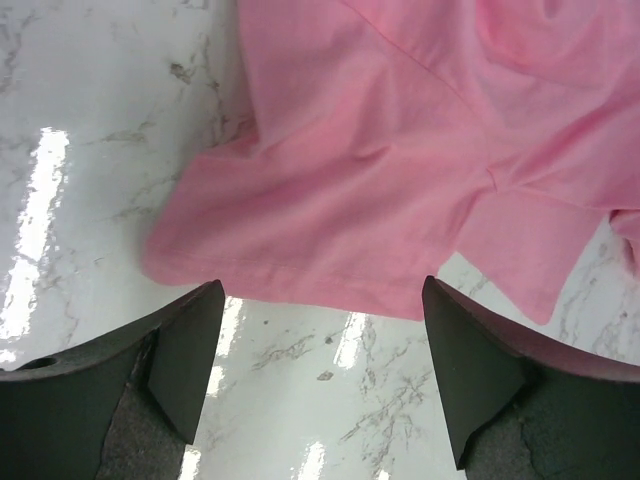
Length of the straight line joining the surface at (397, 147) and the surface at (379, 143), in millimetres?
12 millimetres
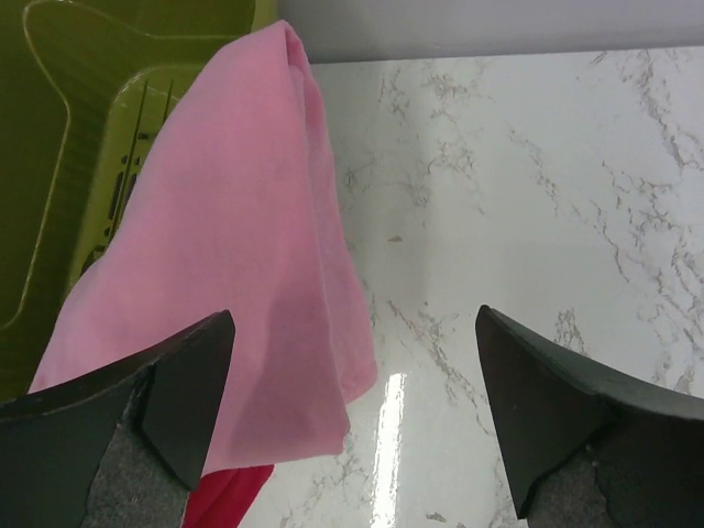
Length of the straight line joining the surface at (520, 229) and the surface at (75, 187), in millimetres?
424 millimetres
